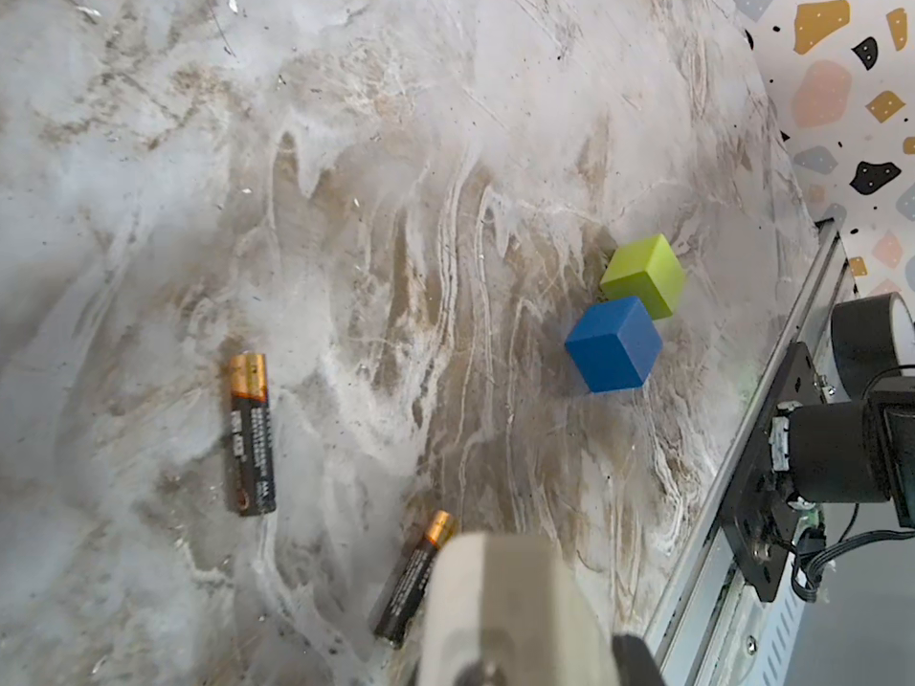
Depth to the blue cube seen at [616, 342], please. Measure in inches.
11.5

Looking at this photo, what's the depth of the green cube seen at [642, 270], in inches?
12.7

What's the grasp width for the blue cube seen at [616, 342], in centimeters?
4.0

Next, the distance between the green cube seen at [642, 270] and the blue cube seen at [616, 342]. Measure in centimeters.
4.8

